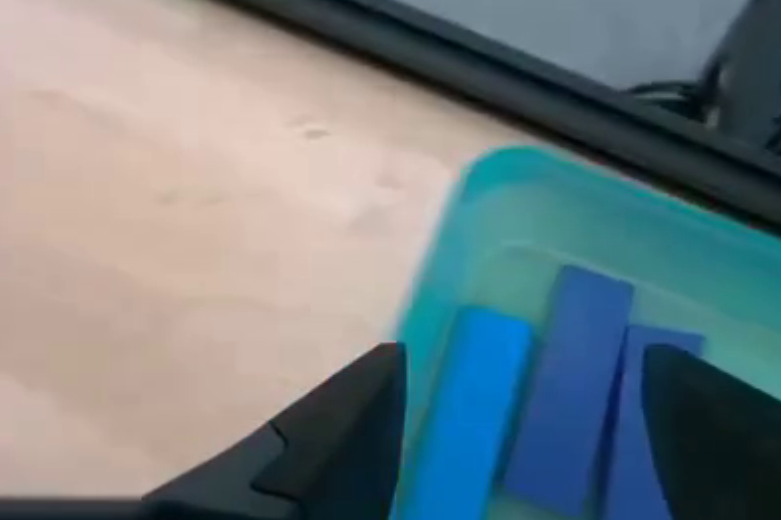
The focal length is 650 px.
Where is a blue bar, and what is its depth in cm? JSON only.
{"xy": [475, 395], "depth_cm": 20.3}
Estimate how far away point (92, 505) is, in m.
0.036
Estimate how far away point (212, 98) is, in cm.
24.3
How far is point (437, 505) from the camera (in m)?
0.197
